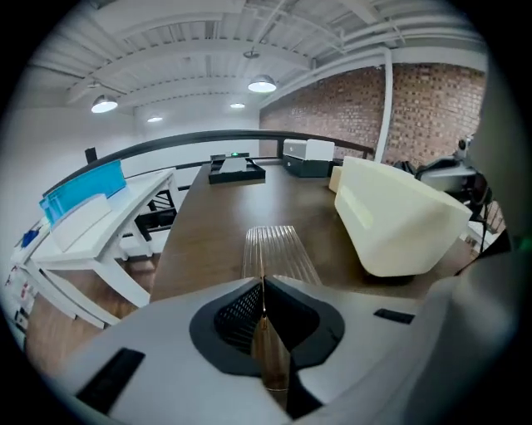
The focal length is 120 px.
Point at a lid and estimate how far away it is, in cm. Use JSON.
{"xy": [270, 246], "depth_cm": 19.3}
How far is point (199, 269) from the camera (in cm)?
15.2
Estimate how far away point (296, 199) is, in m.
0.341
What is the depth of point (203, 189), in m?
0.399
